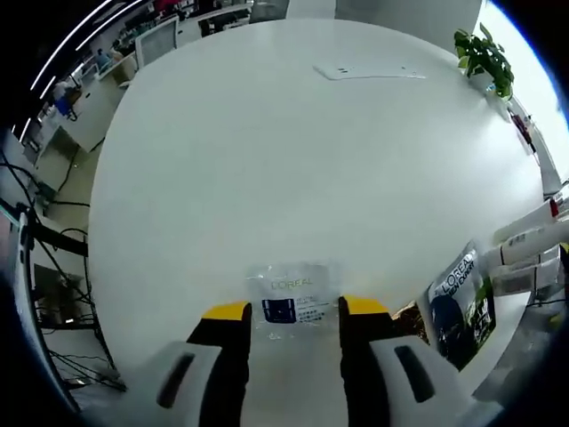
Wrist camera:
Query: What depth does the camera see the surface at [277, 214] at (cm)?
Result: 16.1 centimeters
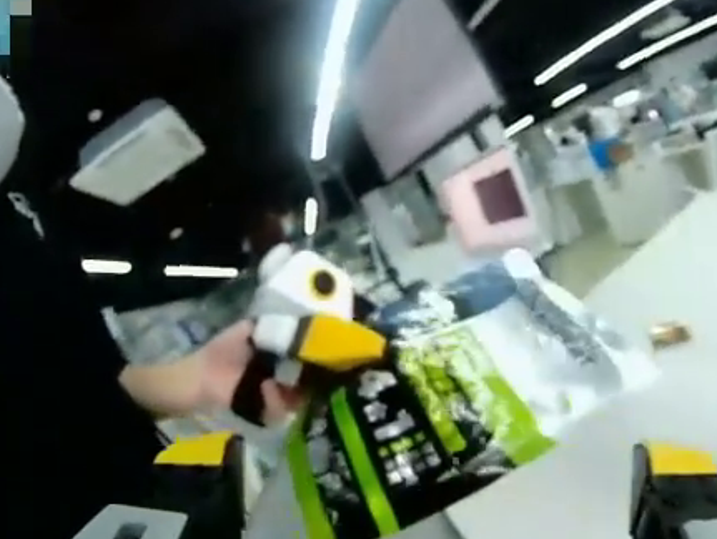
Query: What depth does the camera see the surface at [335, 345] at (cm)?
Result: 17.0 centimeters
